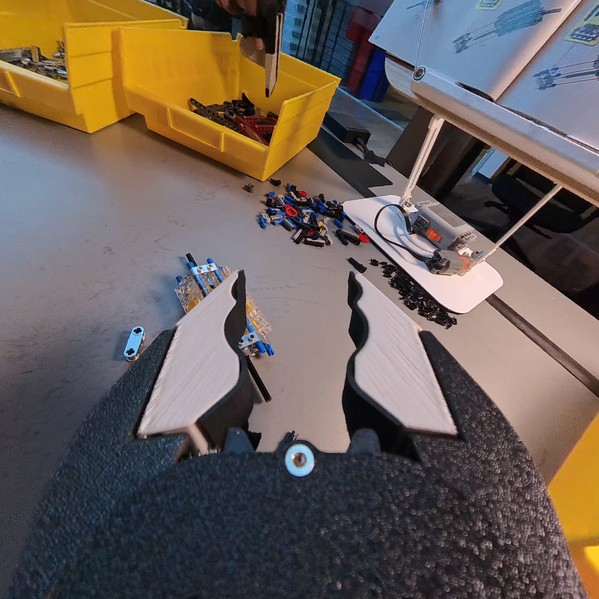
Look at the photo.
**From the camera, how far is pixel (73,255)? Answer in centimeters.**
20.6

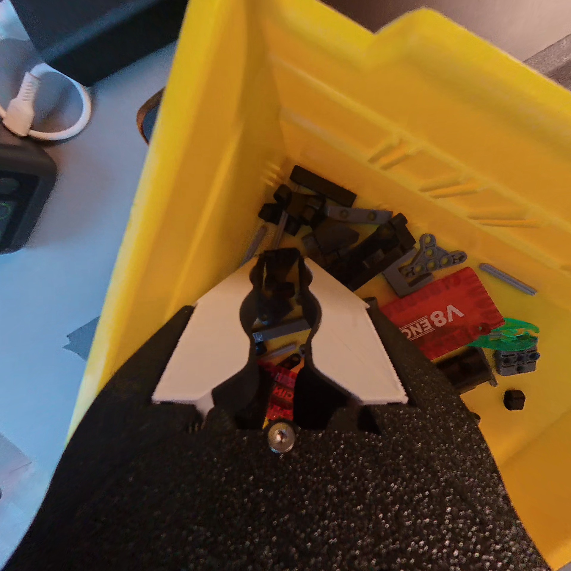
**From the camera, how far is pixel (226,196)? Answer in centimeters.**
8.3

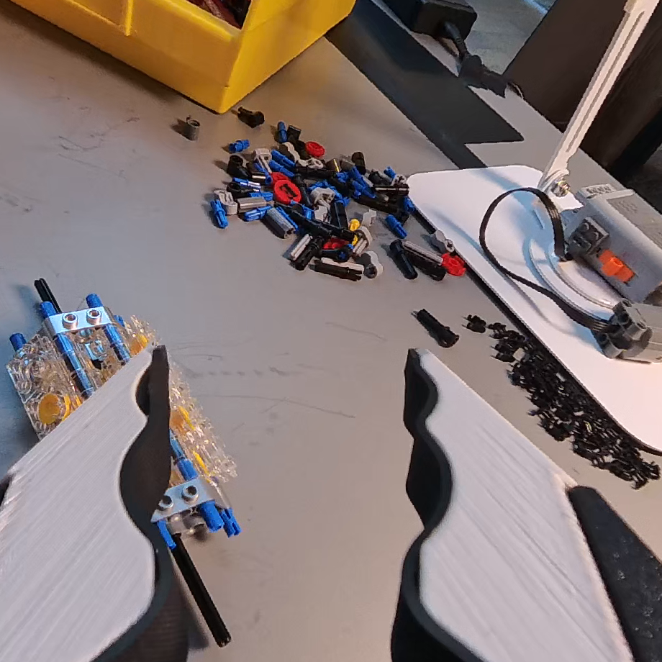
**From the camera, how far is pixel (85,601)? Answer in centimeters.**
6.7

